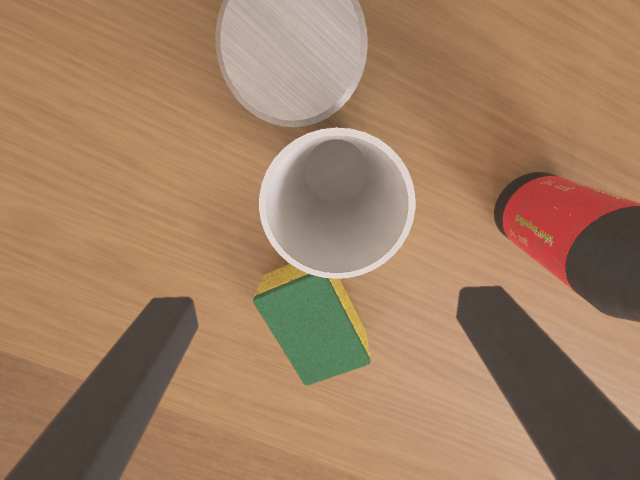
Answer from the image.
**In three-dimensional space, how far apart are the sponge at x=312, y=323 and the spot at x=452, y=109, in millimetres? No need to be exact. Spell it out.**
One hundred seventy-five millimetres

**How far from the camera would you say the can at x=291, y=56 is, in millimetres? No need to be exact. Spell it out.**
One hundred ninety-four millimetres

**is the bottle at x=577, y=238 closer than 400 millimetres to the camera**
Yes

